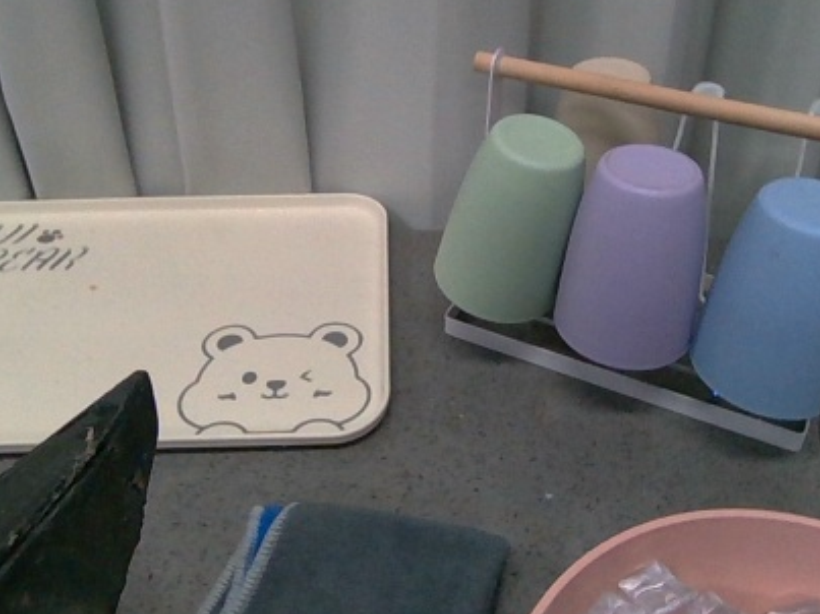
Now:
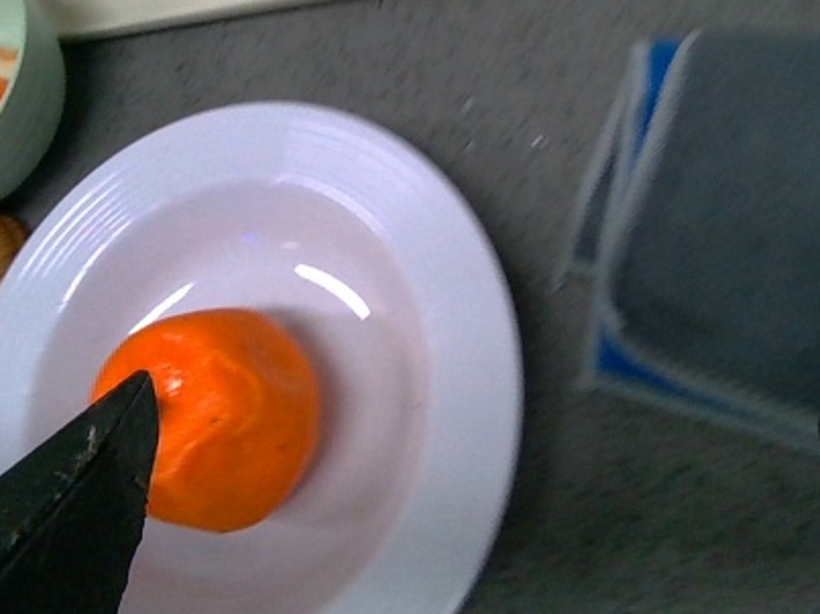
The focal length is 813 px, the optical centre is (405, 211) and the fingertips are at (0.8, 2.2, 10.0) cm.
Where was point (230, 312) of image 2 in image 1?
out of view
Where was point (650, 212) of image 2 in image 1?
out of view
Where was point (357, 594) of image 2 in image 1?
out of view
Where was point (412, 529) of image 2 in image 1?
out of view
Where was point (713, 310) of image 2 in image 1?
out of view
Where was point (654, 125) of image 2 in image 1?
[255, 564]
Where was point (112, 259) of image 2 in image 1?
out of view
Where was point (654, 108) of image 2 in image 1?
[257, 552]
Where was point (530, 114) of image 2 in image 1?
[172, 556]
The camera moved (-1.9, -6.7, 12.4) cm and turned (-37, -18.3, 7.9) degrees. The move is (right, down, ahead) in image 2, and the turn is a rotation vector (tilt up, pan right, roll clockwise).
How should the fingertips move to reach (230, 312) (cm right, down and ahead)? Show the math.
Same point in image 1: out of view, so can't triangulate
Estimated depth: about 27.5 cm
Right of the camera = (x - centre x) * depth / focal length = (230 - 405) * 27.5 / 813 = -5.9 cm
Down from the camera = (y - centre y) * depth / focal length = (312 - 211) * 27.5 / 813 = 3.4 cm
From the fingertips = (right, down, depth) - fingertips = (-5.9, 3.4, 27.5) - (0.8, 2.2, 10.0) = (-6.7, 1.2, 17.5) cm
Would the fingertips close on that exact spot? no
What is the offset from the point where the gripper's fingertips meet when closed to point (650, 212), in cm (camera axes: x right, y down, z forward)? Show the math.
Same point in image 1: out of view, so can't triangulate
Estimated depth: about 26.7 cm
Right of the camera = (x - centre x) * depth / focal length = (650 - 405) * 26.7 / 813 = 8.0 cm
Down from the camera = (y - centre y) * depth / focal length = (212 - 211) * 26.7 / 813 = 0.0 cm
From the fingertips = (right, down, depth) - fingertips = (8.0, 0.0, 26.7) - (0.8, 2.2, 10.0) = (7.2, -2.2, 16.7) cm
Would the fingertips close on that exact spot? no
